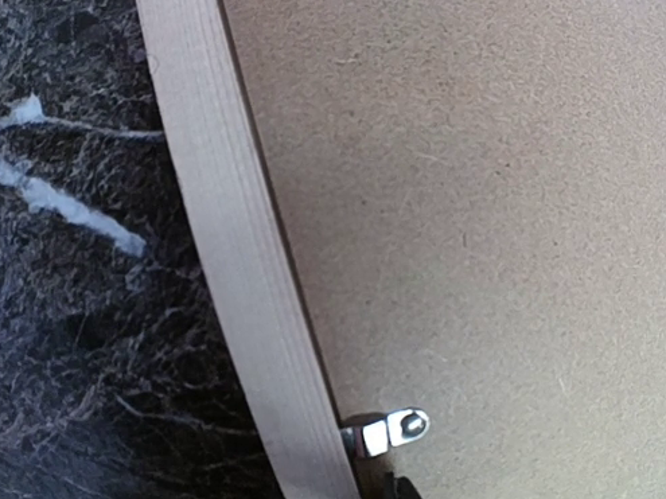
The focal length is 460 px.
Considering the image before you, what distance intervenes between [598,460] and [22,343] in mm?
157

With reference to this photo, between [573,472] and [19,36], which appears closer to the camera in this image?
[19,36]

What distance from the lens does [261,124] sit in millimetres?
92

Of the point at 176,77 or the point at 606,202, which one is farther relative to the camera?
the point at 606,202

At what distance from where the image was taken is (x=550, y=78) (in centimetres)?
10.1

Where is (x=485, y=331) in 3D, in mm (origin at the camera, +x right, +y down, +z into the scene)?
(35, 19, 103)

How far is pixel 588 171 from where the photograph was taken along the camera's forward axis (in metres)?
0.105

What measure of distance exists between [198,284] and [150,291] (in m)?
0.011

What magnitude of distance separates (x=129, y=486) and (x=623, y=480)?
14.6 centimetres

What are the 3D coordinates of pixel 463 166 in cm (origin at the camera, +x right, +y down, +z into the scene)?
(2.9, -1.9, 10.0)

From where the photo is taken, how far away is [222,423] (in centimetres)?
9.6

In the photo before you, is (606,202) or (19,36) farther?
(606,202)

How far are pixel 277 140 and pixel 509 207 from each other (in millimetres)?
55

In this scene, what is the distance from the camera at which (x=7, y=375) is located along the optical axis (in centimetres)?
8.5

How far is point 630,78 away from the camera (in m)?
0.105

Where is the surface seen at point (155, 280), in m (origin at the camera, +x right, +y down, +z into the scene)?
(-0.037, 0.006, 0.091)

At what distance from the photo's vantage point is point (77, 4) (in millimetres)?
82

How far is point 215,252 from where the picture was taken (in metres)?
0.087

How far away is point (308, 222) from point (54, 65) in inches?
2.63

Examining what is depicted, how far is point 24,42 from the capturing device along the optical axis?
0.080 meters

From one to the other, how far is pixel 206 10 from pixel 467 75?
59 mm
